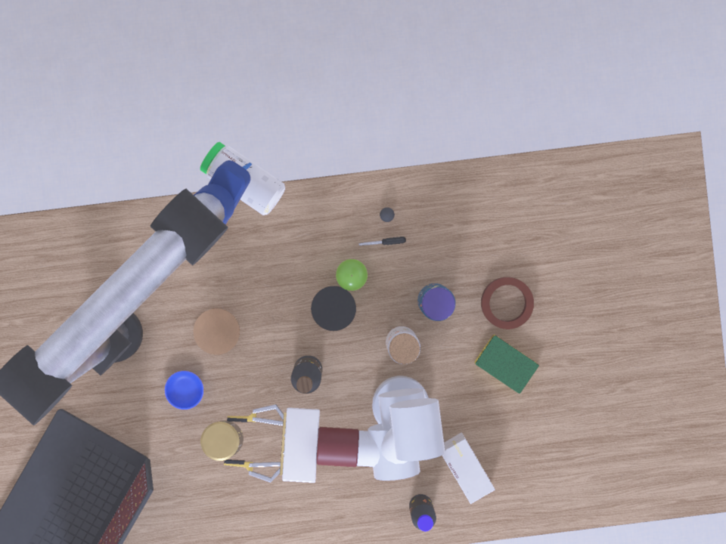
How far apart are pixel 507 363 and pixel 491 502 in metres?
0.297

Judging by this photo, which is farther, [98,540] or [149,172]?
[149,172]

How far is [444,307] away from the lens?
2.421 m

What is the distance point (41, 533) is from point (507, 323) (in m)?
1.060

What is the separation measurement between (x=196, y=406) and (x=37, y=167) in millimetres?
1206

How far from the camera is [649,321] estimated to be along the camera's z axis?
2542 millimetres

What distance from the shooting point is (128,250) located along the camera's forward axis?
251.9cm

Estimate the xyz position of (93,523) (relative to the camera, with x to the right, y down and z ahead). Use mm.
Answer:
(-560, 522, 2534)

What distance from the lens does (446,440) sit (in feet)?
8.360

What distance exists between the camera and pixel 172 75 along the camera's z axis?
342.4cm

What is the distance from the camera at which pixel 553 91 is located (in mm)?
3442

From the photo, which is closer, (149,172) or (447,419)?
(447,419)

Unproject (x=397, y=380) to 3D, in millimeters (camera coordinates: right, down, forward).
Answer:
(71, 223, 2505)

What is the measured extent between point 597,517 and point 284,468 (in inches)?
27.08

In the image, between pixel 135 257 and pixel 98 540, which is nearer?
pixel 135 257

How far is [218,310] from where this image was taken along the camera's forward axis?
252.4cm

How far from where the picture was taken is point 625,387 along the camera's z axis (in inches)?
100.32
